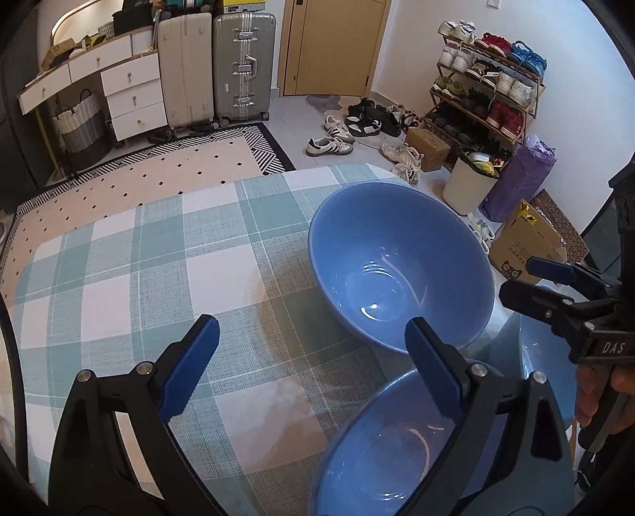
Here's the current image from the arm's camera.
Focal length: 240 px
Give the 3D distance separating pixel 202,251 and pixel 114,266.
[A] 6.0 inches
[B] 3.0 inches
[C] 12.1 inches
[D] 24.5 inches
A
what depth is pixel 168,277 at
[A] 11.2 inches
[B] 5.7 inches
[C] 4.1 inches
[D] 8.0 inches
A
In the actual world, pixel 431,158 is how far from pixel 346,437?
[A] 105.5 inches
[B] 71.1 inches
B
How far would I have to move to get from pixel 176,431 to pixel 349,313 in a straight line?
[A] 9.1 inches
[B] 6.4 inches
A
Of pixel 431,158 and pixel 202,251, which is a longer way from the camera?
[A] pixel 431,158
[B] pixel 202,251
A
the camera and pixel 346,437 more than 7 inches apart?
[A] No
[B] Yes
A
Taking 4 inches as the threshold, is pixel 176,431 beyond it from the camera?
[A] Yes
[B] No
A
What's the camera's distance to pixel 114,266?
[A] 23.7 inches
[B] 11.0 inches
B
